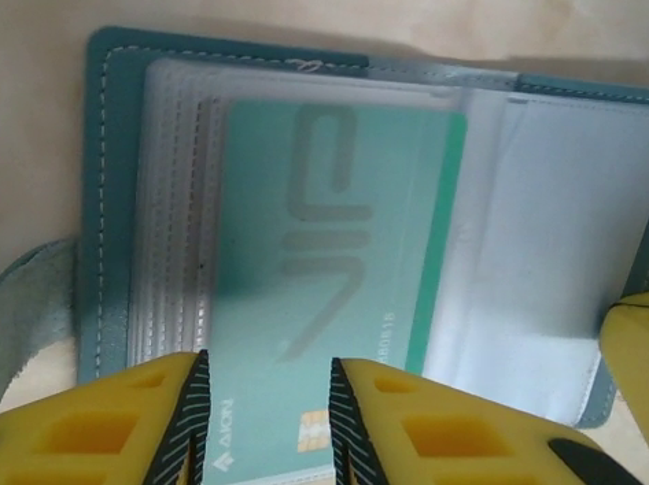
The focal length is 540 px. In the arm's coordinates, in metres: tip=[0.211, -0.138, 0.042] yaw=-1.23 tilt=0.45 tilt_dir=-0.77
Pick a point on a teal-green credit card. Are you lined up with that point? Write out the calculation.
Teal-green credit card: at (331, 250)
Going straight down, the gripper lands at: (231, 325)
Error right in the picture ≈ 0.023 m
Error up in the picture ≈ 0.013 m
Picture right, in the arm's axes = (cos(yaw), sin(yaw)) = (cos(-1.23), sin(-1.23)) = (0.334, -0.942)
Picture up, in the arm's axes = (-sin(yaw), cos(yaw)) = (0.942, 0.334)
Move = error right · picture right + error up · picture up = 0.023 · (0.334, -0.942) + 0.013 · (0.942, 0.334) = (0.020, -0.017) m
Goal = tip + move = (0.211, -0.138) + (0.020, -0.017) = (0.231, -0.155) m
Length of the move = √(0.020² + (-0.017)²) = 0.026 m
Lined up (within 0.02 m)? 0.026 ≥ 0.02, so no
